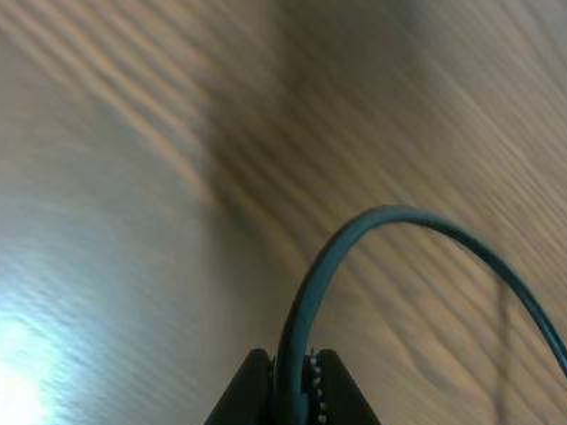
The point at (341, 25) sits 24.0 centimeters from the camera.
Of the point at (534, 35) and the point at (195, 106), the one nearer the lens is the point at (195, 106).
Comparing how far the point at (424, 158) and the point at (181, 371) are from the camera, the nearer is the point at (181, 371).
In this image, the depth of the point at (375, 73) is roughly 24.6 centimeters.
